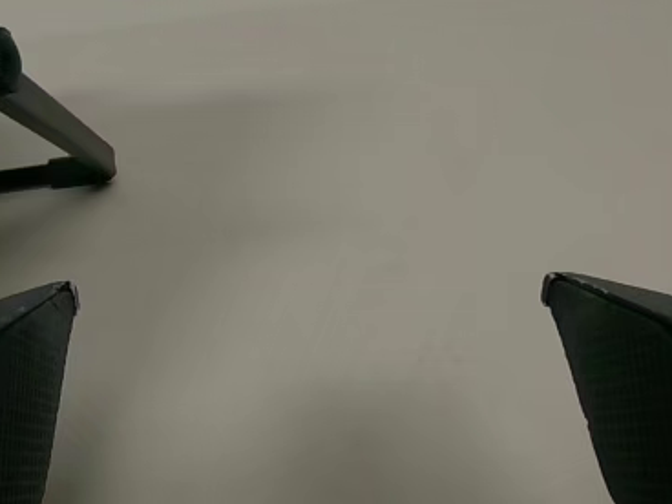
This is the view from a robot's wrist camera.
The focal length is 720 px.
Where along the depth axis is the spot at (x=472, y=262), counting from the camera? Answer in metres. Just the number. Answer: 0.205
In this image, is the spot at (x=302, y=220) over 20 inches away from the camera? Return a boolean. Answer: False
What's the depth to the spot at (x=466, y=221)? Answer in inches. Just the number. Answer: 8.5
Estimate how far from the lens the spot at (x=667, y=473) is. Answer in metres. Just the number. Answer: 0.081
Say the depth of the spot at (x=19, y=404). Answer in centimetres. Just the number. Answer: 7.5
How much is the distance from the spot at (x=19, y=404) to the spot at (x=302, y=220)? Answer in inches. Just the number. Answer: 6.0
